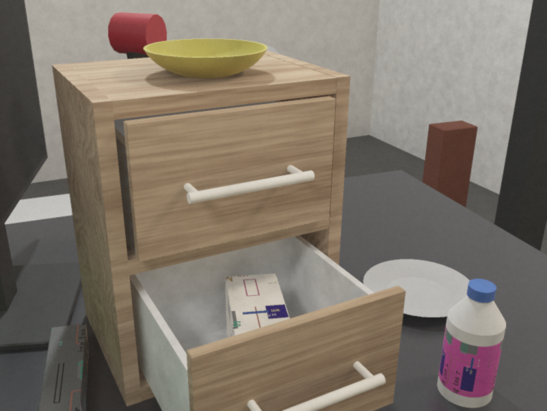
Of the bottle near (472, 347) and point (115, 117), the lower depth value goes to point (115, 117).
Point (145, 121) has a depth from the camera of 57cm.
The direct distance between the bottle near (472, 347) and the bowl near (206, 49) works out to 47cm.
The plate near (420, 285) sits 94cm from the camera.
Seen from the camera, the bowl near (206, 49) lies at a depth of 73cm.
